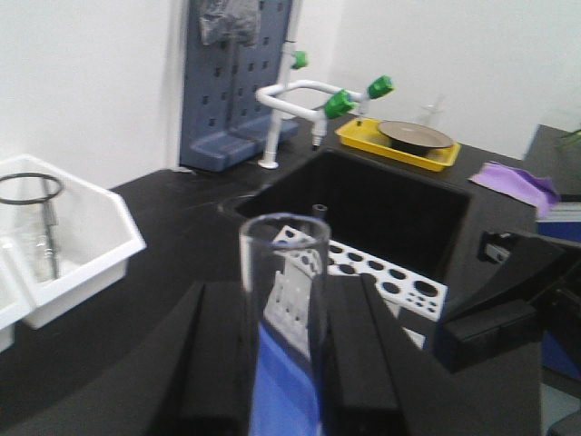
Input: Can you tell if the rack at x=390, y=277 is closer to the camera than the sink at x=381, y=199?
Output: yes
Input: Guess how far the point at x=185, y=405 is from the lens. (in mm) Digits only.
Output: 76
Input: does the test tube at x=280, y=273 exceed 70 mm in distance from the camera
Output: yes
